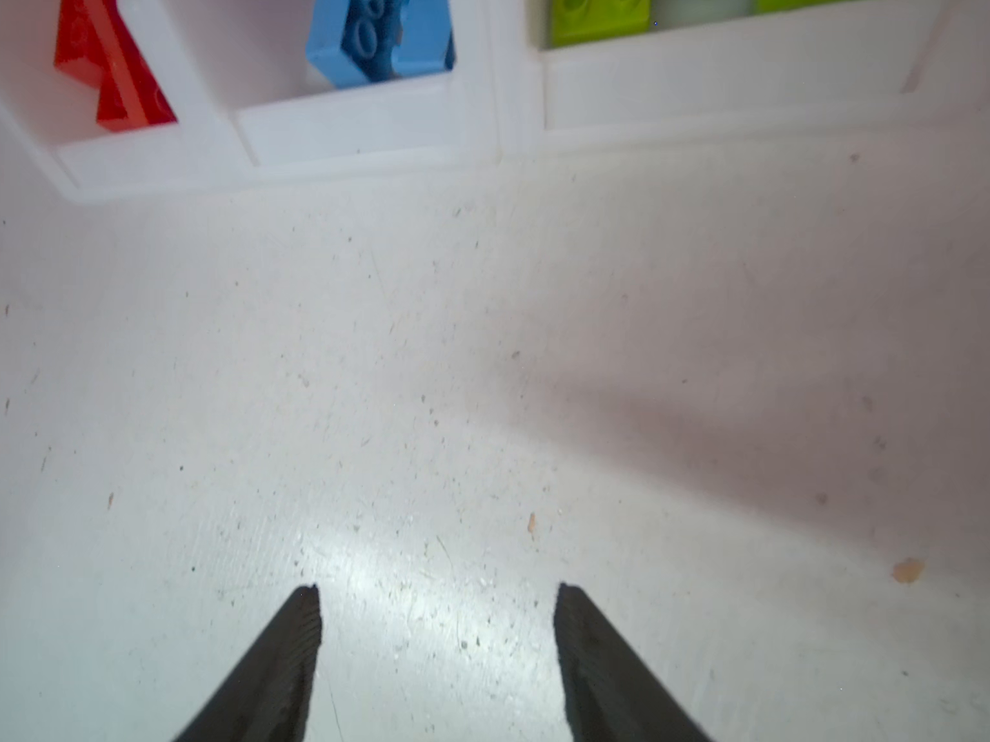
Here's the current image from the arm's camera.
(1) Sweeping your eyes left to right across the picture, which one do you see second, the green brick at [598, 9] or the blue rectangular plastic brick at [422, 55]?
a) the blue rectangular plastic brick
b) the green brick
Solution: b
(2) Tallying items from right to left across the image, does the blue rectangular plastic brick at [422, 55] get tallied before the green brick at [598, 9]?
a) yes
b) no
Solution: b
